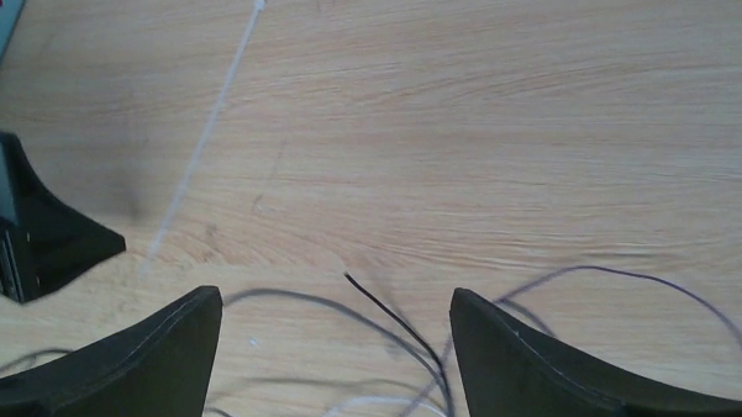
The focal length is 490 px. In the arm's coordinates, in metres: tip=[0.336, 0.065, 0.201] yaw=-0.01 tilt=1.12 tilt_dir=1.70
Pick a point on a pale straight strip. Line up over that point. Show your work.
Pale straight strip: at (261, 3)
Where the gripper would land: (418, 326)
Offset right in the picture ≈ -0.120 m
Offset up in the picture ≈ 0.267 m
Picture right, in the arm's axes = (cos(yaw), sin(yaw)) = (cos(-0.01), sin(-0.01)) = (1.000, -0.010)
Picture up, in the arm's axes = (-sin(yaw), cos(yaw)) = (0.010, 1.000)
Move = offset right × picture right + offset up × picture up = -0.120 × (1.000, -0.010) + 0.267 × (0.010, 1.000) = (-0.117, 0.268) m
Goal = tip + move = (0.336, 0.065) + (-0.117, 0.268) = (0.219, 0.333) m
Length of the move = √((-0.117)² + 0.268²) = 0.292 m
Lined up before the move (within 0.02 m)? 0.292 ≥ 0.02, so no
